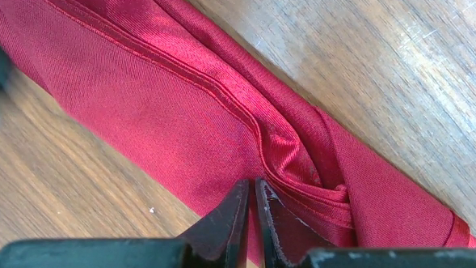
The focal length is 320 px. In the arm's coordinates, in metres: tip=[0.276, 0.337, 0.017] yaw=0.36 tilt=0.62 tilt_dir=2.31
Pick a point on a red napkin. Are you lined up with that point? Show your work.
Red napkin: at (130, 60)
Spot straight below the gripper: (251, 186)
Error right in the image ≈ -0.054 m
Error up in the image ≈ 0.057 m
Image right, in the arm's axes = (cos(yaw), sin(yaw)) = (cos(0.36), sin(0.36)) = (0.936, 0.352)
Image up, in the arm's axes = (-sin(yaw), cos(yaw)) = (-0.352, 0.936)
Move = error right * image right + error up * image up = -0.054 * (0.936, 0.352) + 0.057 * (-0.352, 0.936) = (-0.071, 0.034) m
Goal = tip + move = (0.276, 0.337) + (-0.071, 0.034) = (0.205, 0.371) m
Distance to move = sqrt((-0.071)^2 + 0.034^2) = 0.079 m
Lined up (within 0.02 m)? 0.079 >= 0.02, so no
